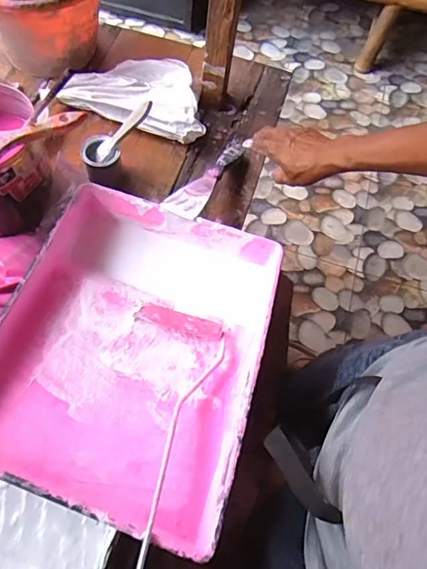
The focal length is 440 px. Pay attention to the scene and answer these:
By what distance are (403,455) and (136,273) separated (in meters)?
0.389

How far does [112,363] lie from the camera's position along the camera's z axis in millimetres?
498

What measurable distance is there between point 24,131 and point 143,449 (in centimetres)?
37.5

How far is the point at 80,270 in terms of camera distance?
557 mm

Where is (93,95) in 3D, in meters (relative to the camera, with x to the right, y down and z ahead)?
(-0.192, -0.302, 0.678)

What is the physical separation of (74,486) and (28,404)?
9.3 cm

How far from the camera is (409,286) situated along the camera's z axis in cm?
150.9

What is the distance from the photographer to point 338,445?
441 millimetres

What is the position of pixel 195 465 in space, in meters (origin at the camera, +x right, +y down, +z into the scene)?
(-0.020, 0.186, 0.467)

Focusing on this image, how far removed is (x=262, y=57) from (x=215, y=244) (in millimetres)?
1610

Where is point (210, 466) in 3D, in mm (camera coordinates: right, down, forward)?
(-5, 189, 471)

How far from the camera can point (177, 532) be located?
1.395 feet

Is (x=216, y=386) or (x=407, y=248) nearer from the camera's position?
(x=216, y=386)

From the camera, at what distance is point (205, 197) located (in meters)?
0.605

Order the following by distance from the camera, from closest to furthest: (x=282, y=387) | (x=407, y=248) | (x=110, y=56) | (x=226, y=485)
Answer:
(x=226, y=485)
(x=110, y=56)
(x=282, y=387)
(x=407, y=248)

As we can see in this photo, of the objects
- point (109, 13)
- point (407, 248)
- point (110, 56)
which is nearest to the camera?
point (110, 56)

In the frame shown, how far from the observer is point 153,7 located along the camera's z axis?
6.048 ft

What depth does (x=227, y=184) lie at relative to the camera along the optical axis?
676 mm

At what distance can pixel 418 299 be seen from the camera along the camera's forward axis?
1.494 meters

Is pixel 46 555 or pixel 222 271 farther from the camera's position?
pixel 222 271

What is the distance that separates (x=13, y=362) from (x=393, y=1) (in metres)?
1.850

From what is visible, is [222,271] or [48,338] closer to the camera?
[48,338]

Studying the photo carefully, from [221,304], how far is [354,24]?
197.8 cm
